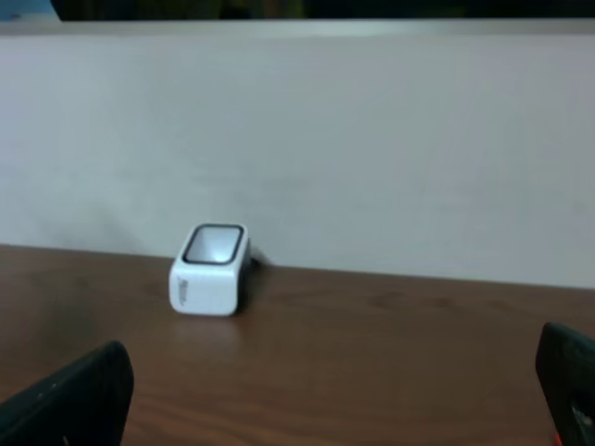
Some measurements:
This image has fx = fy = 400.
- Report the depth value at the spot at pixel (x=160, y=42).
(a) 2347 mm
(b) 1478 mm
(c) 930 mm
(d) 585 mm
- (d) 585 mm
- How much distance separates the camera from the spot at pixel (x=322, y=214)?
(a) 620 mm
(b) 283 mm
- (a) 620 mm
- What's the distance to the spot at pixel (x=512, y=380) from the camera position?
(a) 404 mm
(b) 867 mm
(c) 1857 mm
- (a) 404 mm
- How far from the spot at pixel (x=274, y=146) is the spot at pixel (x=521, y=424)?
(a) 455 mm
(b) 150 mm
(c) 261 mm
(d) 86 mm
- (a) 455 mm
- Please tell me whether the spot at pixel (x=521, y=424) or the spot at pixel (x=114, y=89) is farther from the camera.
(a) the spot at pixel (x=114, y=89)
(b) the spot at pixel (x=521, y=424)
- (a) the spot at pixel (x=114, y=89)
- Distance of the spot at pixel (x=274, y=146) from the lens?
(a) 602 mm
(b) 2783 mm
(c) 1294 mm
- (a) 602 mm
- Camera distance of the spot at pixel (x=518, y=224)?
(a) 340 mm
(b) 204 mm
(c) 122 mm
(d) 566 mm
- (d) 566 mm
